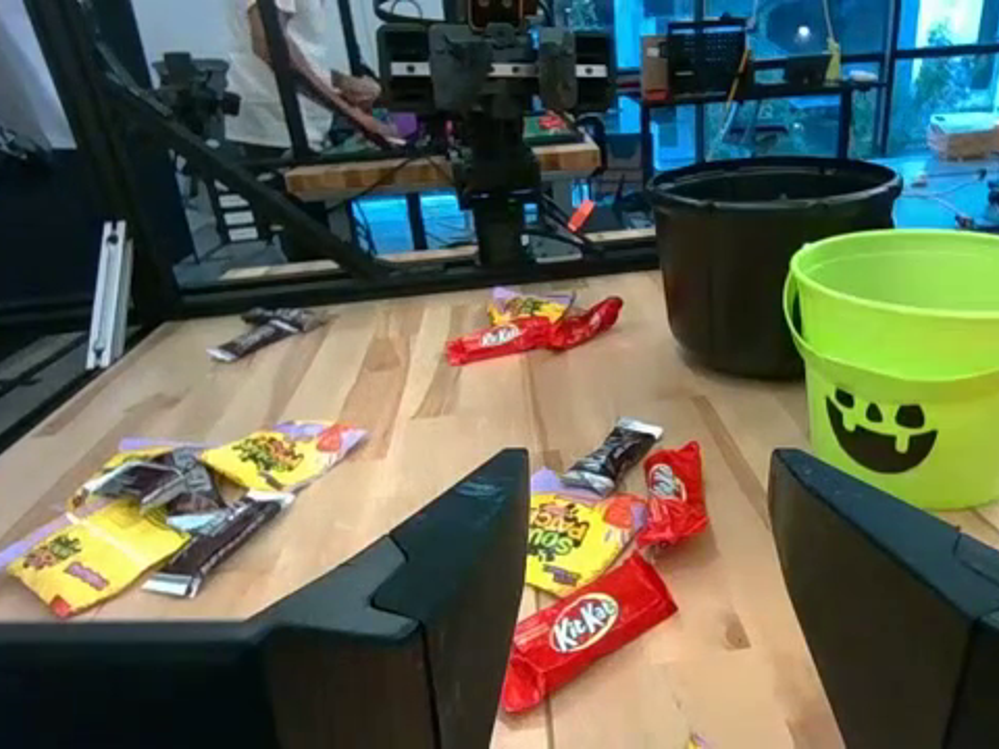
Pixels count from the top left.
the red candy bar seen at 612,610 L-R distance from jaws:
0.7 cm left
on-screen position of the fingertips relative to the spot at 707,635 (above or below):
above
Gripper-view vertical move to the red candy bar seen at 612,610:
down
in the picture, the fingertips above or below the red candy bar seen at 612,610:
above
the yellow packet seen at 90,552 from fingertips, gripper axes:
27.8 cm left, 15.5 cm down, 19.7 cm forward
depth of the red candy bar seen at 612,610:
29.0 cm
